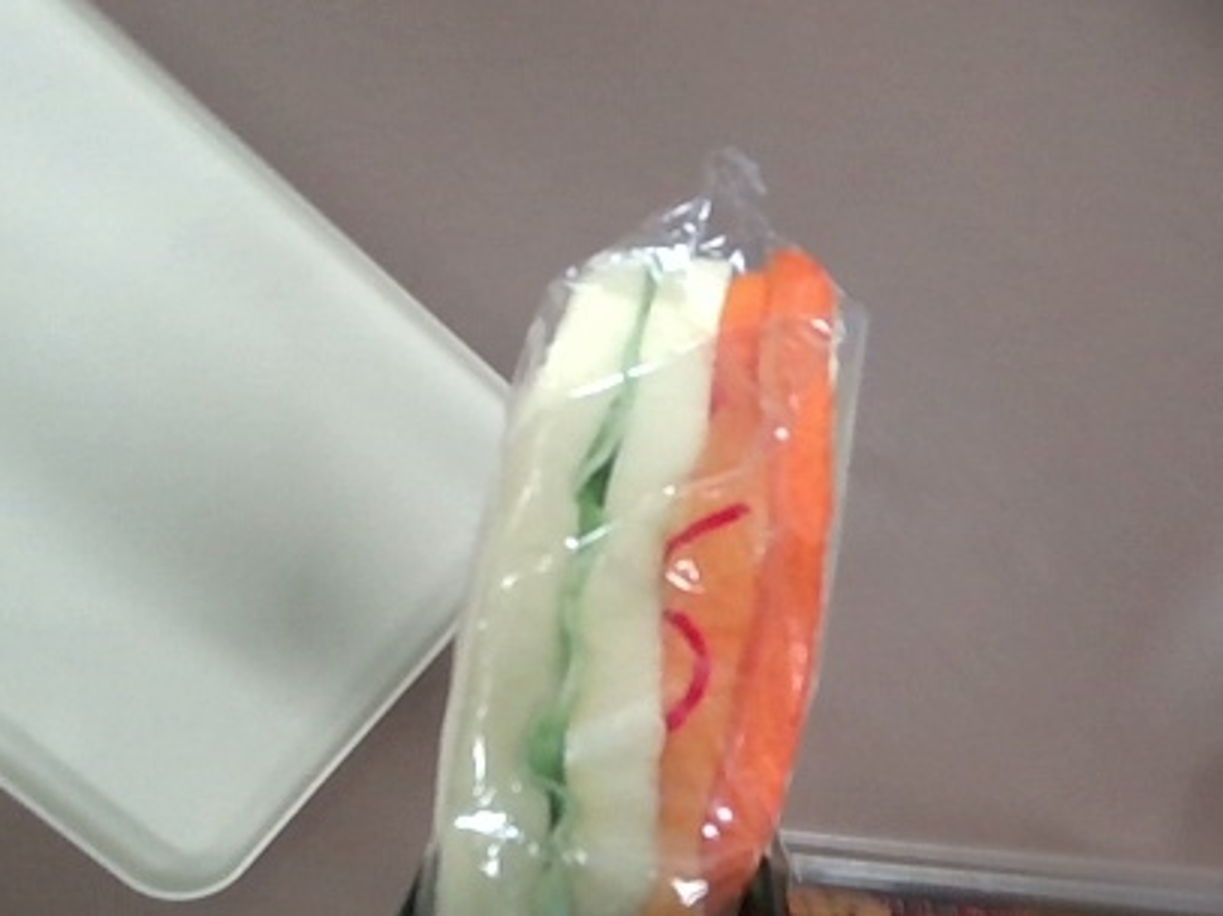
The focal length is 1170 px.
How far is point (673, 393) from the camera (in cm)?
13.7
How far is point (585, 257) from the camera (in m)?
0.503
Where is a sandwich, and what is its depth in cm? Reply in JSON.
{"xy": [640, 688], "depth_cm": 12.6}
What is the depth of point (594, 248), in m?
0.504
